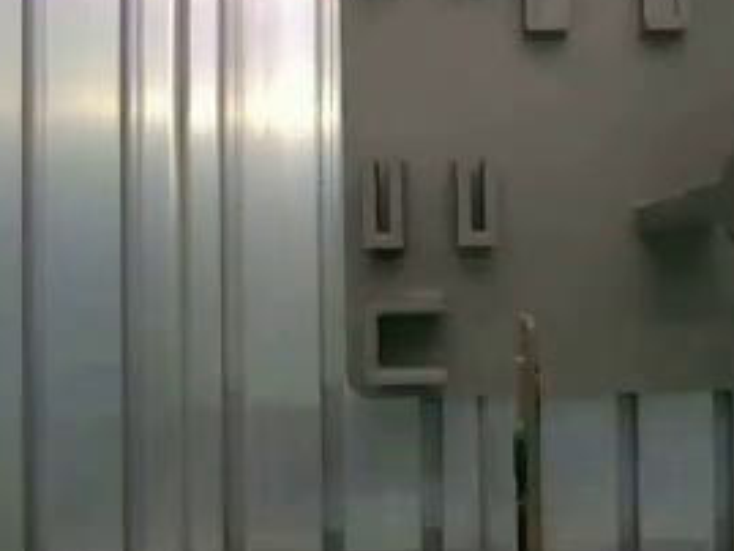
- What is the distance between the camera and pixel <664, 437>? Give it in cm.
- The depth is 43.1 cm.
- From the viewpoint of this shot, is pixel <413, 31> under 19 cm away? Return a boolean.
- False
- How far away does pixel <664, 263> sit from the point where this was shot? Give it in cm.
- Pixel <664, 263> sits about 42.5 cm away.
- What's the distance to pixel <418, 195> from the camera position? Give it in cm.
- Approximately 43.1 cm.
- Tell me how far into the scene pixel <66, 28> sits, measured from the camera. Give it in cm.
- 44.6 cm or so.
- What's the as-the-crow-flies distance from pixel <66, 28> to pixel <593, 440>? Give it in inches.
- Roughly 10.6 in.
